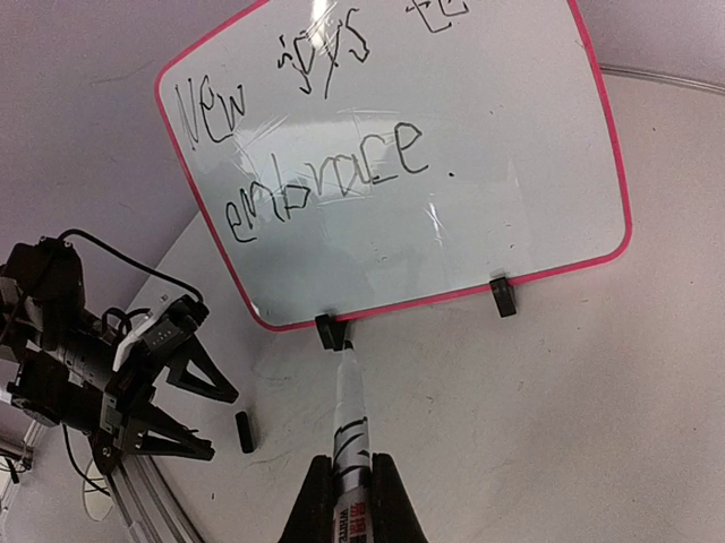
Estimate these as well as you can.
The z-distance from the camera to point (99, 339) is 11.2 inches.
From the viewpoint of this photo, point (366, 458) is 3.6 inches away.
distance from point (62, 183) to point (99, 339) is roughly 15.2 inches
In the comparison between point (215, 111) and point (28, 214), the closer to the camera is point (215, 111).
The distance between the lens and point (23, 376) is 13.7 inches.
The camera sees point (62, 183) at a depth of 19.5 inches.
